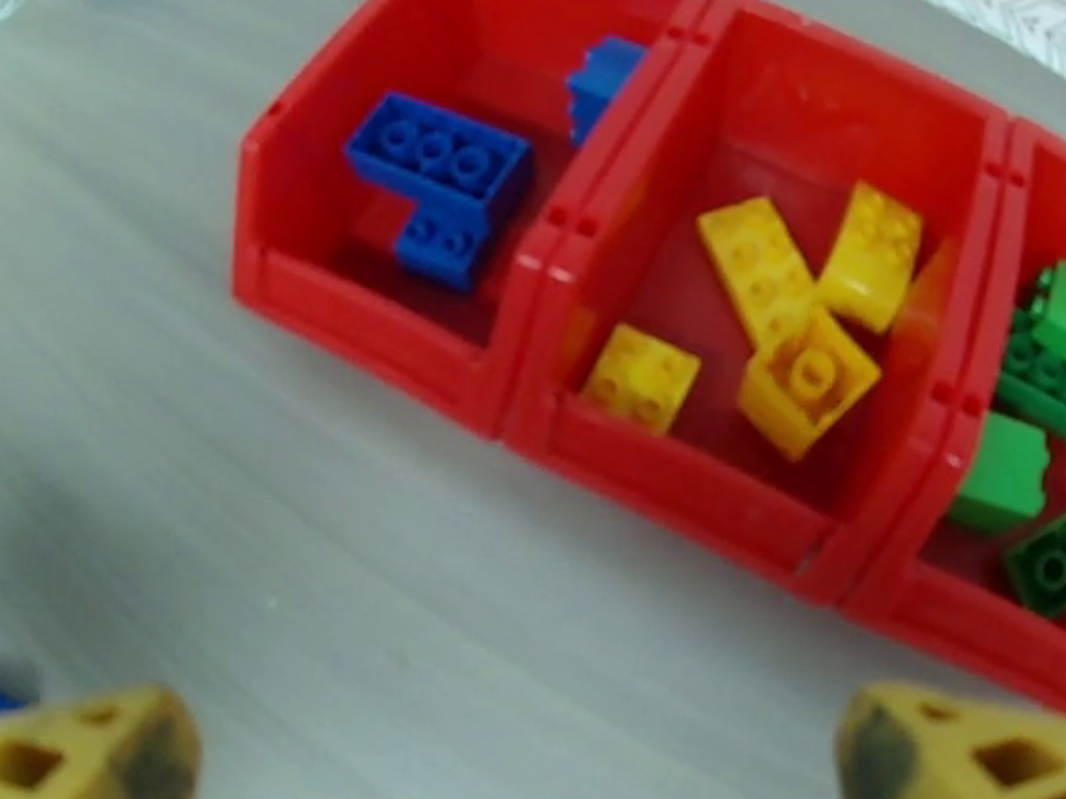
1. To correct an aim that landed on the yellow brick @ 868,274 when the blue brick @ 462,167 was the target, which way in the image should it move, right or left?
left
2. If someone said the blue brick @ 462,167 is to the right of the yellow brick @ 868,274 in this photo, would they be right?
no
3. Which side edge, right or left, could the green brick @ 1003,496 reach only after the longer sideways trip?
left
4. Suppose the image is mirrored top-to-bottom; is the green brick @ 1003,496 then positioned higher in it than the blue brick @ 462,167?
yes
